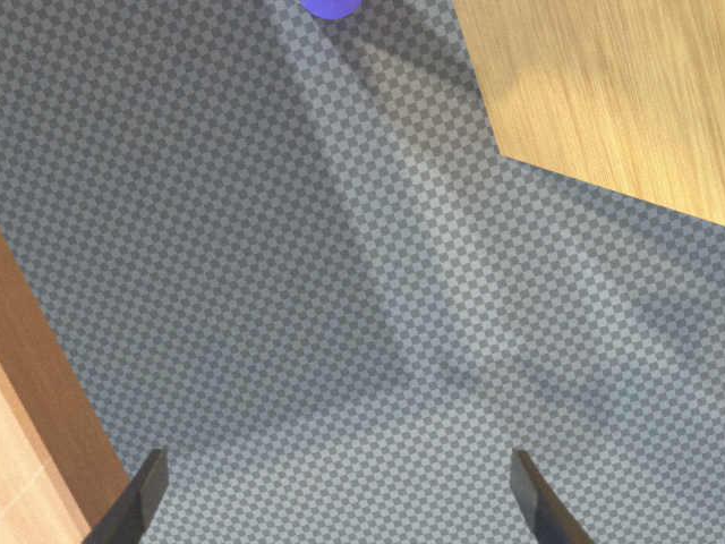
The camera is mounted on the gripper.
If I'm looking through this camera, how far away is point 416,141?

Roughly 77.2 cm.

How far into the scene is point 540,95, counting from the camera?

Roughly 49.7 cm.

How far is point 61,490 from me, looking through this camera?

Roughly 16.3 cm.

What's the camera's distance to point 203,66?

Roughly 75.5 cm.

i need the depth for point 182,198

Roughly 79.8 cm.

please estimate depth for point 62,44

Roughly 75.2 cm.

